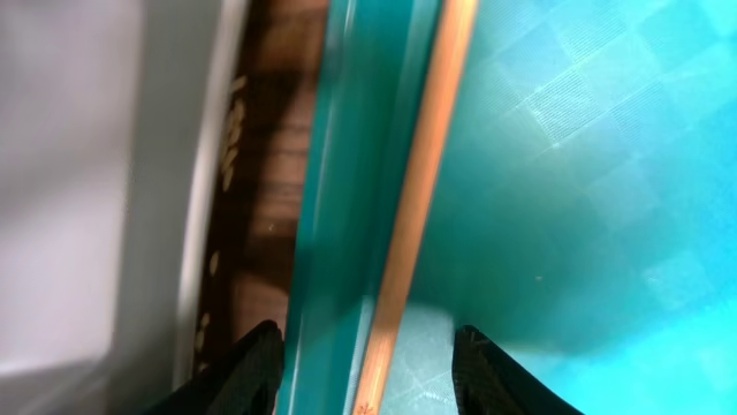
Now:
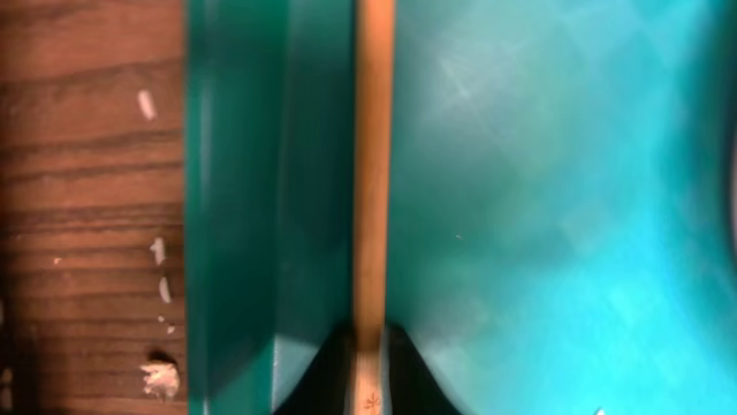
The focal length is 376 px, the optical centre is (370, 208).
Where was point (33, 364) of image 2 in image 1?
[230, 315]
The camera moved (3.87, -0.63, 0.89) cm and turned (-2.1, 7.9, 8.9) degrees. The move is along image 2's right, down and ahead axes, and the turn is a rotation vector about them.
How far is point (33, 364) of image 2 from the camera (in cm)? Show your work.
Match in image 1: (230, 315)
Lens distortion: small
With the camera's turn undone = (230, 315) rotated by (2.1, -7.9, -8.9) degrees = (188, 332)
Disparity in x = 188 - 33 = 155 px
Pixels from centre = 188 - 370 = -182 px
Depth = (focal length · move right - pixels from centre · move ahead) / disparity = (376 · 3.87 - (-182) · 0.89) / 155 = (1455.12 - (-161.98)) / 155 = 1617.1 / 155 = 10.4 cm
